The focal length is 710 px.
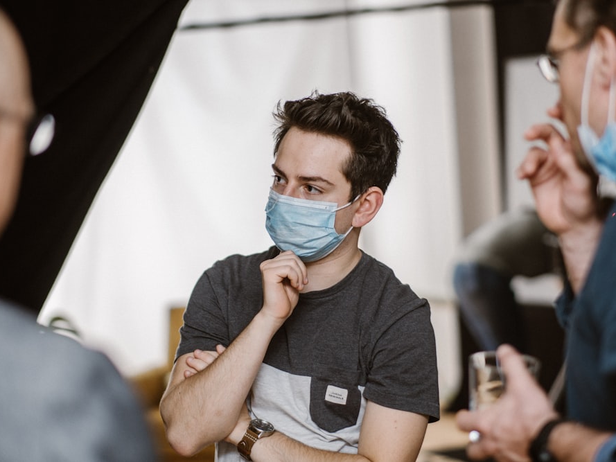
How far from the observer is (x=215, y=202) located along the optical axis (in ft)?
15.2

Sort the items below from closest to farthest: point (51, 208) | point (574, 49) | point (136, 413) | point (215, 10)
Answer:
point (136, 413), point (574, 49), point (51, 208), point (215, 10)

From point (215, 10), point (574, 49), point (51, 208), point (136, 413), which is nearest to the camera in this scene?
point (136, 413)

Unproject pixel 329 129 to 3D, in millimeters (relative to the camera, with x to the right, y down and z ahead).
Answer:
(54, -254, 1774)

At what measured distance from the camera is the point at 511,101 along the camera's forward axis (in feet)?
15.2

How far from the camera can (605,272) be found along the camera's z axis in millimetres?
979

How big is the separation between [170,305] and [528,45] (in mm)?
2884

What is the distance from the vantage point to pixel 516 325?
4.50 meters

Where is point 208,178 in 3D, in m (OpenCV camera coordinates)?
(-0.64, -0.34, 4.60)

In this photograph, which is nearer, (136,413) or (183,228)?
(136,413)

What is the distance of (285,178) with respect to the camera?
1.76 metres

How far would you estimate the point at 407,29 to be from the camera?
4692 millimetres

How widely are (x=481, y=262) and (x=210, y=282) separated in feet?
9.89

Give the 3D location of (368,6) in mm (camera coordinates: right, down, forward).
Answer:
(399, -1467, 4609)

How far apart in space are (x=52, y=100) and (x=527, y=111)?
141 inches

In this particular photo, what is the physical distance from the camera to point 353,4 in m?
4.62

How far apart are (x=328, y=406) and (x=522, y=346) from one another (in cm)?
320

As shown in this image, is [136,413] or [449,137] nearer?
[136,413]

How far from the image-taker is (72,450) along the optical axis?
2.40 feet

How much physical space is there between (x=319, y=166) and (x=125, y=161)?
3.20 m

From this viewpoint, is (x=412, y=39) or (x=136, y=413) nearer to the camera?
(x=136, y=413)

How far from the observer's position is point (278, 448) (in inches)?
60.9

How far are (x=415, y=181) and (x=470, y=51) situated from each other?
98 cm
